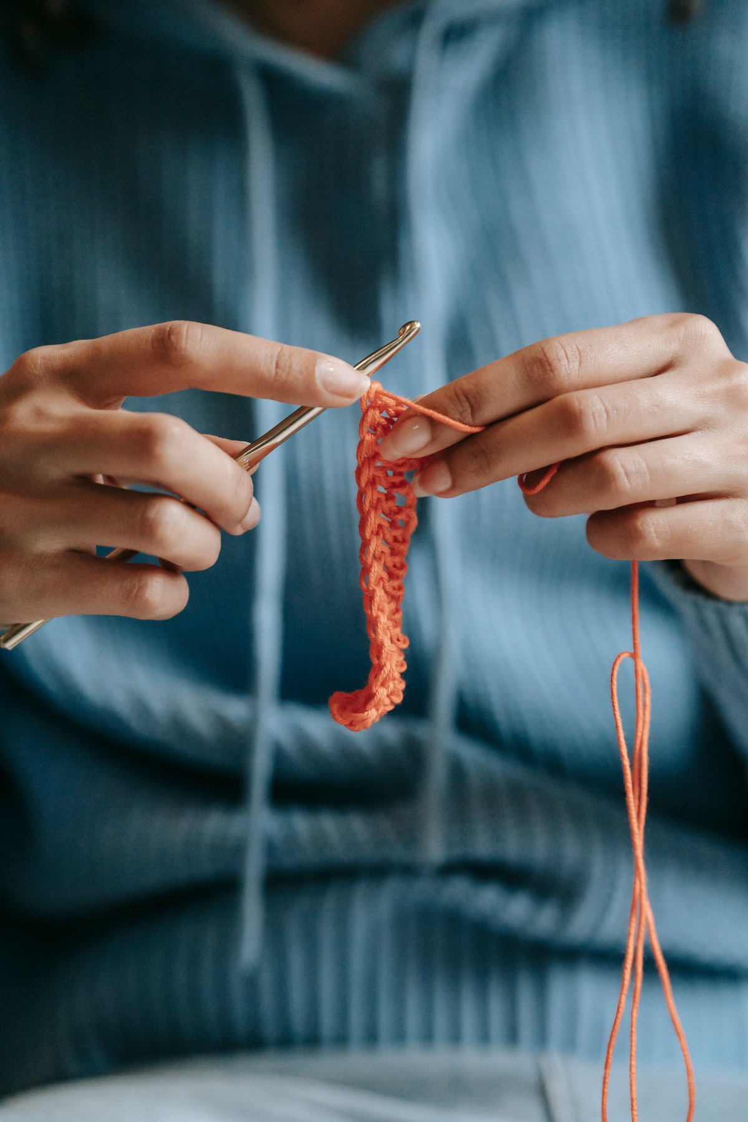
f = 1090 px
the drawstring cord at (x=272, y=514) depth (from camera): 15in
